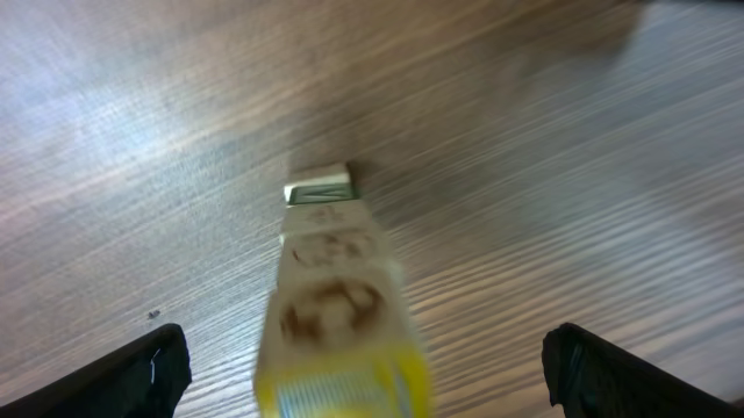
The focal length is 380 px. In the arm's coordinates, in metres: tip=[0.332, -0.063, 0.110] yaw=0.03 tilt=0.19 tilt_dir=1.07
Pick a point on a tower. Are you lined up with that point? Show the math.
Tower: pixel (338, 292)
Going straight down, the gripper lands at: (350, 205)
Gap right in the image ≈ -0.007 m
Gap up in the image ≈ 0.019 m (as if seen from straight overhead; perspective puts the point's pixel below the landing spot)
Image right, in the arm's axes = (cos(yaw), sin(yaw)) = (cos(0.03), sin(0.03)) = (1.000, 0.030)
Image up, in the arm's axes = (-sin(yaw), cos(yaw)) = (-0.030, 1.000)
Move = gap right × image right + gap up × image up = -0.007 × (1.000, 0.030) + 0.019 × (-0.030, 1.000) = (-0.008, 0.019) m
Target = tip + move = (0.332, -0.063) + (-0.008, 0.019) = (0.324, -0.044) m
Length of the move = √((-0.008)² + 0.019²) = 0.021 m
Lined up (within 0.02 m)? 0.021 ≥ 0.02, so no
